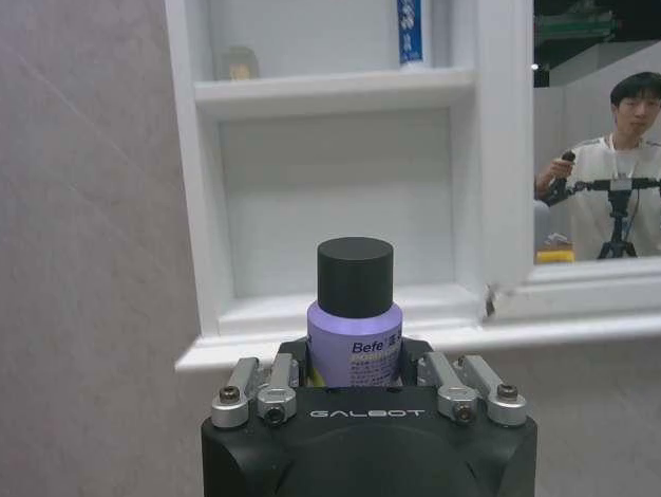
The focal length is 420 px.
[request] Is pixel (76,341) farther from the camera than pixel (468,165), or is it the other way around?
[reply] Pixel (76,341).
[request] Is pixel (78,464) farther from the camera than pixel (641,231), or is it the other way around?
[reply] Pixel (78,464).
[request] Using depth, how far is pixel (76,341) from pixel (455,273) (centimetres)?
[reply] 46.4 cm.
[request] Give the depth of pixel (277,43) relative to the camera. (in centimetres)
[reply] 45.9 cm.
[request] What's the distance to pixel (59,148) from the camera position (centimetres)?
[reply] 47.5 cm.
